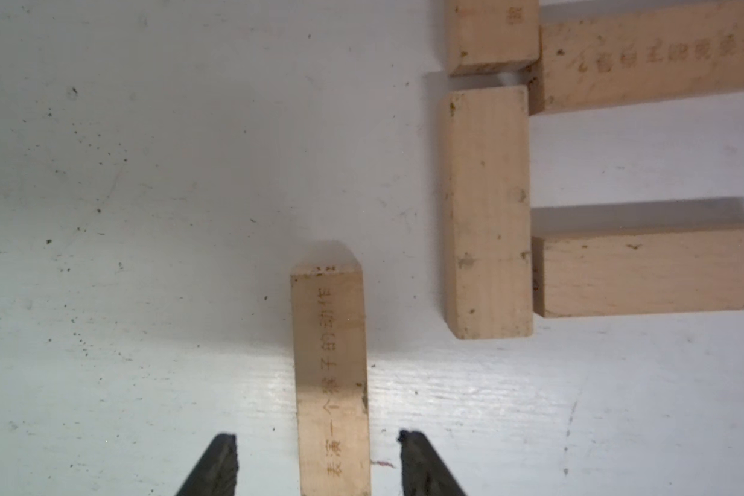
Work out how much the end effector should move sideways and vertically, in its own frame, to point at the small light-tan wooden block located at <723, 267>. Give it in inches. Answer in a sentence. To line the gripper up with the small light-tan wooden block located at <723, 267> in its own frame, it should move 4.9 in right and 0.8 in up.
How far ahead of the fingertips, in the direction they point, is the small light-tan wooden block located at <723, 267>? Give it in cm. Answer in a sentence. The axial distance from the jaws to the small light-tan wooden block located at <723, 267> is 4.4 cm.
